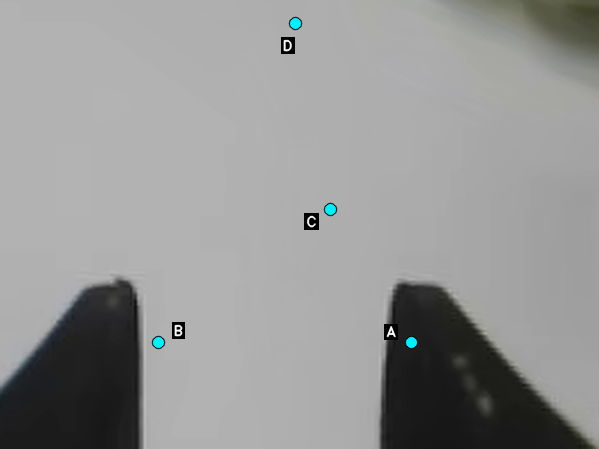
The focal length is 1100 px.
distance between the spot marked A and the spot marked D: 40 cm
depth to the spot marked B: 39 cm
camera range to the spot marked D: 49 cm
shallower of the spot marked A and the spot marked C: the spot marked A
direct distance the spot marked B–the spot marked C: 9 cm
